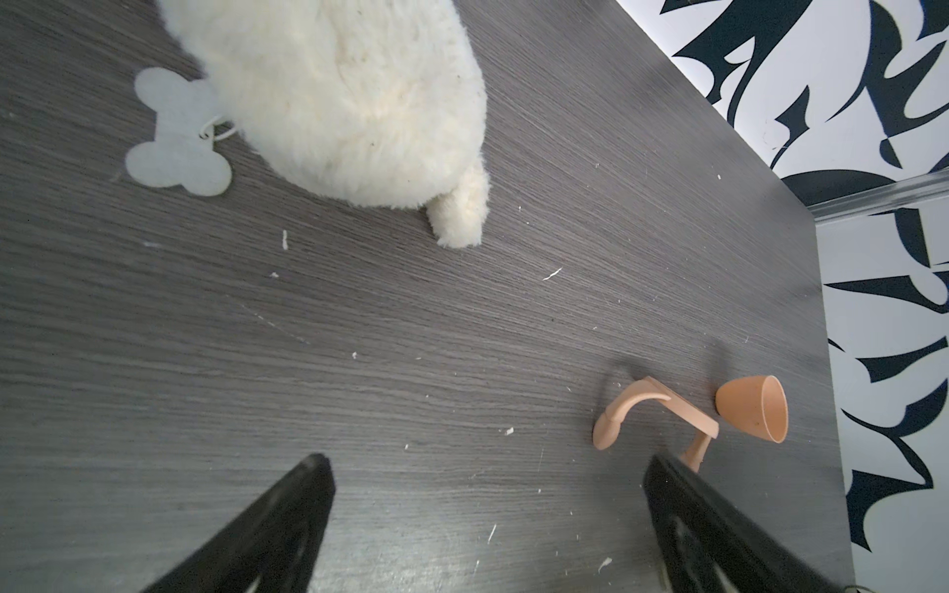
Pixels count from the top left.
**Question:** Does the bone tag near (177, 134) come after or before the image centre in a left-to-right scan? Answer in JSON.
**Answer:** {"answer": "before"}

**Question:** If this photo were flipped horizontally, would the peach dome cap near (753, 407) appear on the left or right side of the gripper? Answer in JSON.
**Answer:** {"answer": "left"}

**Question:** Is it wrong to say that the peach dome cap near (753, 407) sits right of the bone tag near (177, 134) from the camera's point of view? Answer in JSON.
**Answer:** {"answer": "no"}

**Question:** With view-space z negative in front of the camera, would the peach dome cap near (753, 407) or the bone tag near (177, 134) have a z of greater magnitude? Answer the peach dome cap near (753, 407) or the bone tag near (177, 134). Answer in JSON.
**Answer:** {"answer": "the peach dome cap"}

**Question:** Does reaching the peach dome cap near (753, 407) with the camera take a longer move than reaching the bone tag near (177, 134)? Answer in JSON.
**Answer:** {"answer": "yes"}

